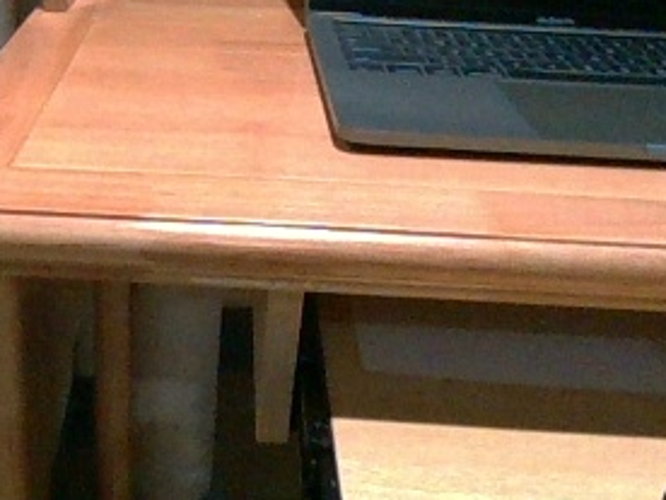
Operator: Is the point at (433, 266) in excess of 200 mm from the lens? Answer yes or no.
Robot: yes
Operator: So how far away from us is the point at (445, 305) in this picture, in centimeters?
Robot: The point at (445, 305) sits about 47.0 cm away.
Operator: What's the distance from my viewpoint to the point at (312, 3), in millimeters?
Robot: The point at (312, 3) sits about 603 mm away.
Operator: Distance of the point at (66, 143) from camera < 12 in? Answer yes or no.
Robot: no
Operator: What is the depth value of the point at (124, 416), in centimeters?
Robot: Approximately 97.4 cm.
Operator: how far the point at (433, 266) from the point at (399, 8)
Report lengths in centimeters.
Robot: Around 29.9 cm.
